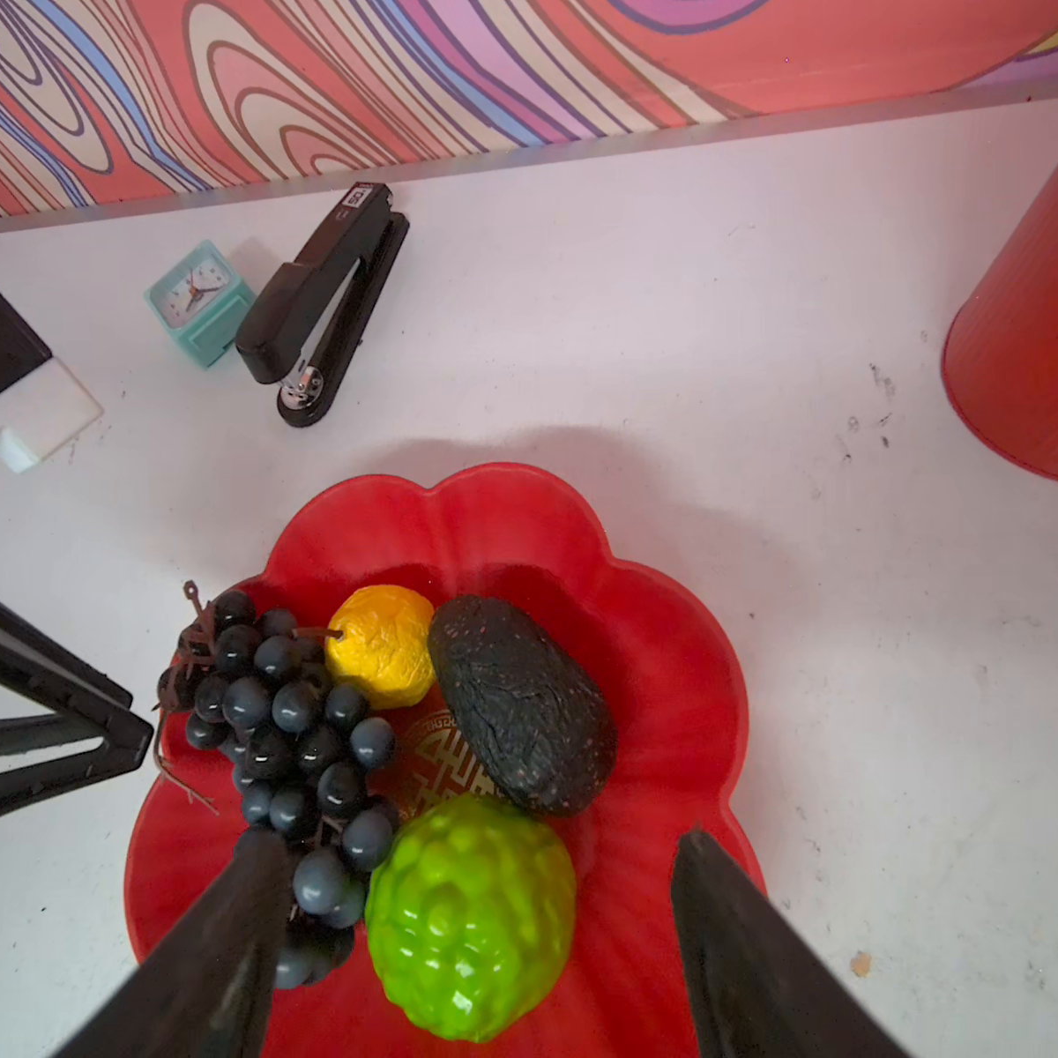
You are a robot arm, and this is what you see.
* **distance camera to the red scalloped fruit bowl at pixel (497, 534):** 27.1cm
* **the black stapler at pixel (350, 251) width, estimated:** 6.2cm
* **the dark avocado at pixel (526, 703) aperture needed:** 5.0cm
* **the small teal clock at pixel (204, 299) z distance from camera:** 39.4cm
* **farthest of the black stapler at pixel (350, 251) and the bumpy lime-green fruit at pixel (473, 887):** The black stapler
